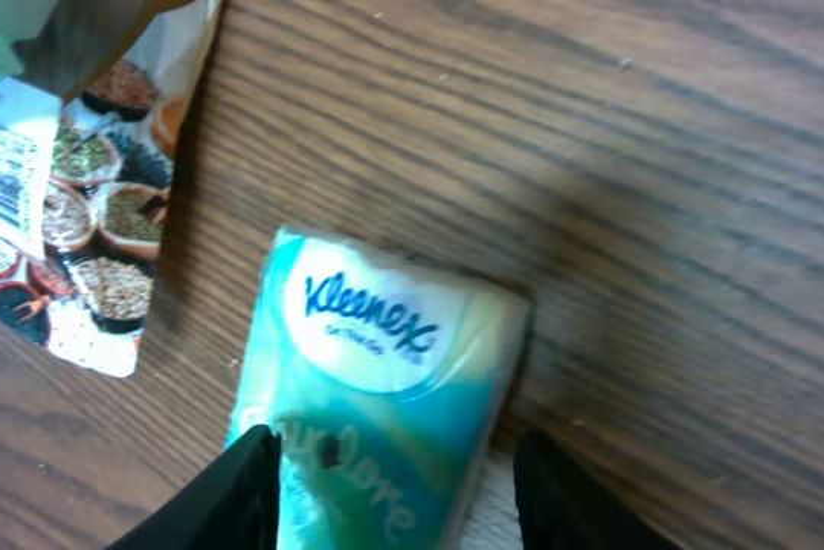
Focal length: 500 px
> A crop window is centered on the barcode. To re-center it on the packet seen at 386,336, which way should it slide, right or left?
Right.
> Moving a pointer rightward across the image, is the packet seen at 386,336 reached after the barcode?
Yes.
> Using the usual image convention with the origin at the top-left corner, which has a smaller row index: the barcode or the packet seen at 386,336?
The barcode.
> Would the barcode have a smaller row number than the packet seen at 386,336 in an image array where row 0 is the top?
Yes.
